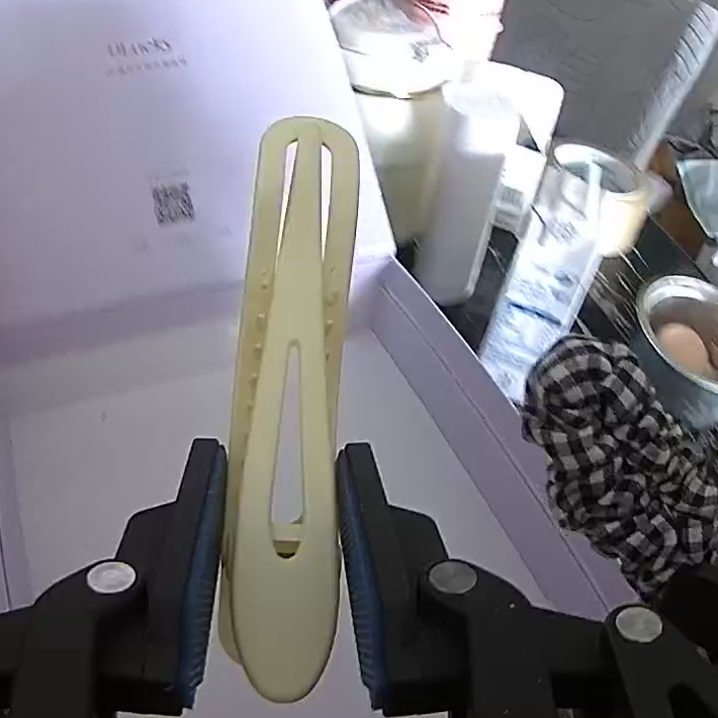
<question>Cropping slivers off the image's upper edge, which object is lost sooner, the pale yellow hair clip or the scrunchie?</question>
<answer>The pale yellow hair clip.</answer>
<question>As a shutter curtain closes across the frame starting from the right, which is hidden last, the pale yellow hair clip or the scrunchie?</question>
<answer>The pale yellow hair clip.</answer>
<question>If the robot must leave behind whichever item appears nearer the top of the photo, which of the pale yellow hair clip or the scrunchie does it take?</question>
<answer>The scrunchie.</answer>
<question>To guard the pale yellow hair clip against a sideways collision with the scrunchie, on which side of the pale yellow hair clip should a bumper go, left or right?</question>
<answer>Right.</answer>
